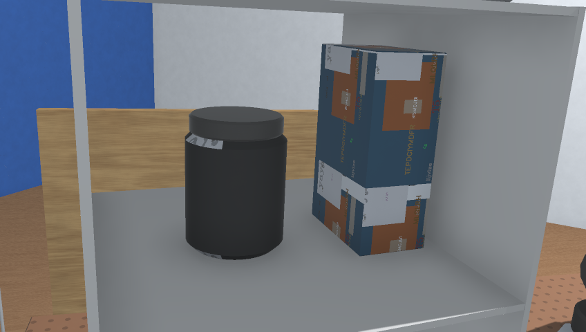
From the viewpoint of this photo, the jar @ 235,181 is 394 millimetres away.
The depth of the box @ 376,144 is 412 millimetres.
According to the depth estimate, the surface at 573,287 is 850 millimetres from the camera.
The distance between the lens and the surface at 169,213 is 509 millimetres.
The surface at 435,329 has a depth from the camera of 473 millimetres.
